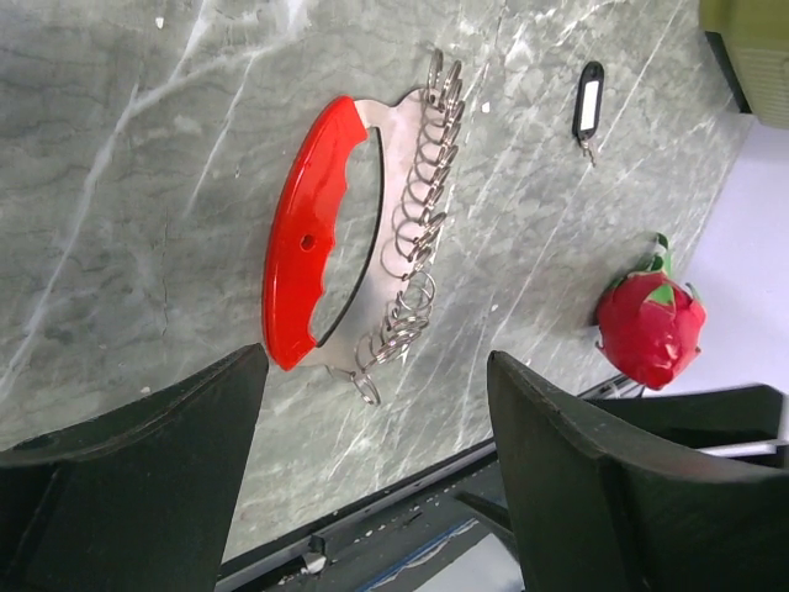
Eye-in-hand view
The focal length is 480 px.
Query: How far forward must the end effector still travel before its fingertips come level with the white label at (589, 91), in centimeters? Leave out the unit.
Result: 22.2
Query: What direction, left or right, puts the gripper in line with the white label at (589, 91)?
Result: right
